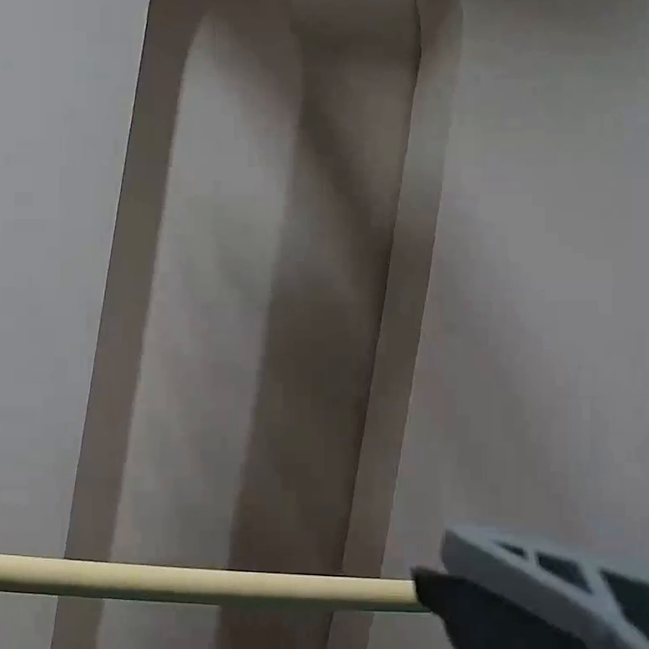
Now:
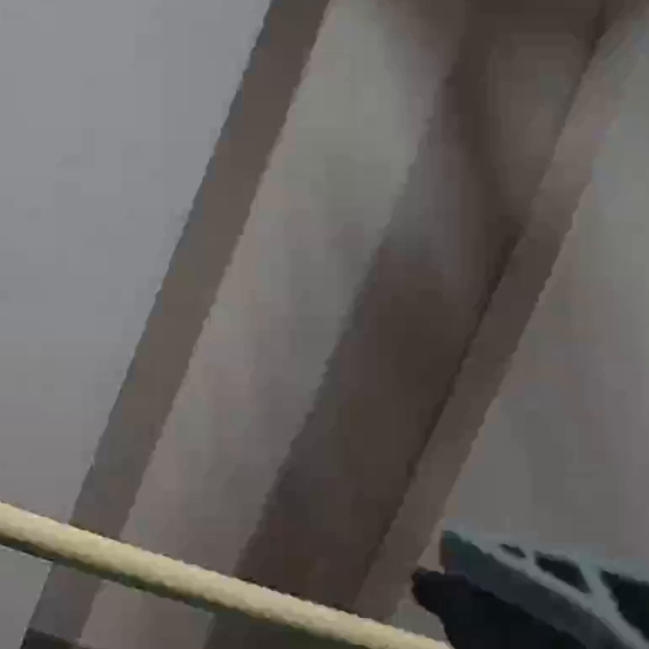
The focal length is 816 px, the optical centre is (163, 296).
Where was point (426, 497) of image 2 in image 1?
[373, 495]
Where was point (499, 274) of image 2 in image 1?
[383, 284]
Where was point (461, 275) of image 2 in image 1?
[351, 293]
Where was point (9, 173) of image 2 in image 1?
out of view
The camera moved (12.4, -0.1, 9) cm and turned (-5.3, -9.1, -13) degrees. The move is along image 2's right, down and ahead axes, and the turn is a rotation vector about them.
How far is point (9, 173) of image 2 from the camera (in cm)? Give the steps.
Same point in image 1: out of view, so can't triangulate
Depth by eye ≈ 164.6 cm
